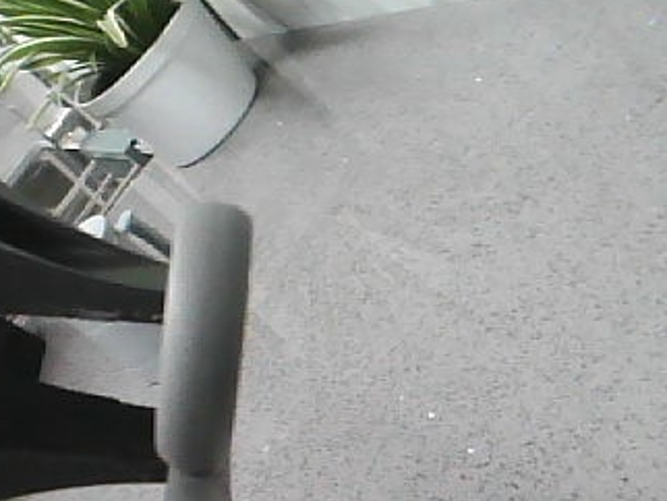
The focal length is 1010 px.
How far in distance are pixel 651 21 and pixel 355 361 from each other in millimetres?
303

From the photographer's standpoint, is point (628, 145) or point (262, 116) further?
point (262, 116)

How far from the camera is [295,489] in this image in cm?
63.7

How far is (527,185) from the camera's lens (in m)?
0.684

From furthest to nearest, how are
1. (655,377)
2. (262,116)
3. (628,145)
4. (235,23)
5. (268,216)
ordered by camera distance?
1. (235,23)
2. (262,116)
3. (268,216)
4. (628,145)
5. (655,377)

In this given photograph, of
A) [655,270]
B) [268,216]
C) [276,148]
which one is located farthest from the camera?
[276,148]

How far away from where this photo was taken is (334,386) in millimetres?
684

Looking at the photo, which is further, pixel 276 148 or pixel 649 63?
pixel 276 148

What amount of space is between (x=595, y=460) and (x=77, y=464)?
32.3 cm

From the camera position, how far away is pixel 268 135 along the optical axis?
42.31 inches

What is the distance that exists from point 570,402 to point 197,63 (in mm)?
696

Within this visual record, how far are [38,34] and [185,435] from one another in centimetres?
101.6

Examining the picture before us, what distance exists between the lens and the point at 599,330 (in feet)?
1.802

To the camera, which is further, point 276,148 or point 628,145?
point 276,148

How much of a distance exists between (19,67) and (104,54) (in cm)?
9.2

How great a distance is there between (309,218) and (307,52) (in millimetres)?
333

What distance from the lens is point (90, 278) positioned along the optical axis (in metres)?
0.224

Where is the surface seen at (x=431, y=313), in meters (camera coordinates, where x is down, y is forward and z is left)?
(0.041, 0.663, -0.064)

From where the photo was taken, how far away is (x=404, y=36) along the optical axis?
989mm

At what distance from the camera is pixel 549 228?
63.7 centimetres

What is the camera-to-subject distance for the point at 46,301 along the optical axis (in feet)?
0.724

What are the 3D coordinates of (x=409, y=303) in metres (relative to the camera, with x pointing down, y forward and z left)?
(0.036, 0.689, -0.051)

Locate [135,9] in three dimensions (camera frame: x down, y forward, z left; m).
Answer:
(-0.251, 1.068, 0.207)
